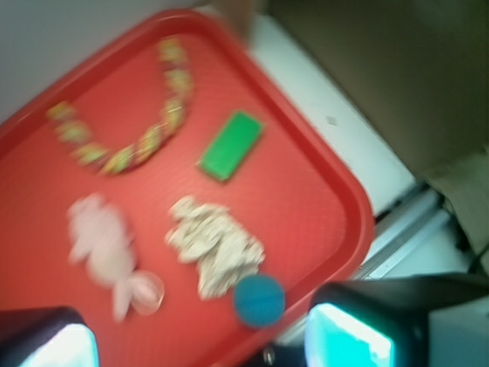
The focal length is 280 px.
Please check if the green block's width goes beyond 1.5 centimeters. Yes
Guess the length of the green block. Use centimeters. Just the number. 6.2
